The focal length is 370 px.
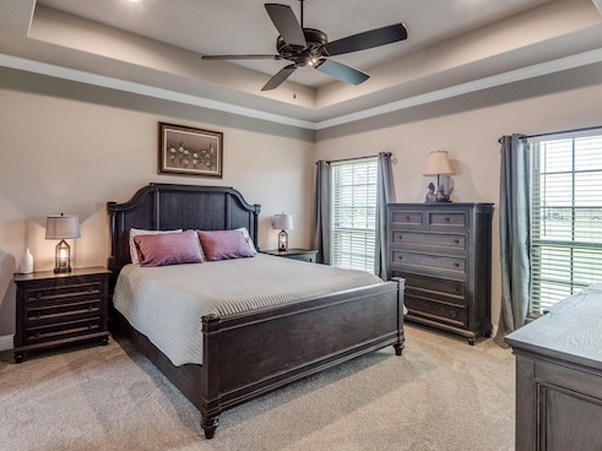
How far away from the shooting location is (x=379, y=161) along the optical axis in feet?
16.2

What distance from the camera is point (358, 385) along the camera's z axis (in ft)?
9.38

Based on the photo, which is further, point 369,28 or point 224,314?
point 369,28

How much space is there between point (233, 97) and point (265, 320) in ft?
10.2

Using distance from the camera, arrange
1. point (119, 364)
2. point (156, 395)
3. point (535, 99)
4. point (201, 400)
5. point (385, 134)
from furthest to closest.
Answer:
1. point (385, 134)
2. point (535, 99)
3. point (119, 364)
4. point (156, 395)
5. point (201, 400)

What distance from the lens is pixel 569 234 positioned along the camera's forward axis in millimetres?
3650

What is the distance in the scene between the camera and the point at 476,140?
13.6 feet

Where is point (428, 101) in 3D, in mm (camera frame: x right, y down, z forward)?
(1516, -1503, 4534)

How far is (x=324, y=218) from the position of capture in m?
5.67

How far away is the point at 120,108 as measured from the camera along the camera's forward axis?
12.9 ft

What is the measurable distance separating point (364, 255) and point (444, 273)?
59.3 inches

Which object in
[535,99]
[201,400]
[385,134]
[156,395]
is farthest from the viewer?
[385,134]

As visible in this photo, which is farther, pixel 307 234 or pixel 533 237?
pixel 307 234

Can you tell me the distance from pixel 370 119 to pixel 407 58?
3.80ft

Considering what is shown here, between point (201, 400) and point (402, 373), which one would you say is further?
point (402, 373)

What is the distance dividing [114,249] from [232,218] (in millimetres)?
1503

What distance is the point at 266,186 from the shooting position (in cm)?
532

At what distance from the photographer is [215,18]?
3223mm

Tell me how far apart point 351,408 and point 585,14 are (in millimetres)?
3387

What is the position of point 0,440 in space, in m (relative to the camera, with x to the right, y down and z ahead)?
(-1.72, 1.23, 2.04)

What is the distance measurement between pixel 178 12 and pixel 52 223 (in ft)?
7.28

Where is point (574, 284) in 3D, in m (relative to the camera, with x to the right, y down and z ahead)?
(2.49, 0.54, 3.62)

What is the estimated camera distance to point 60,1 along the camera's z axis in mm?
2858
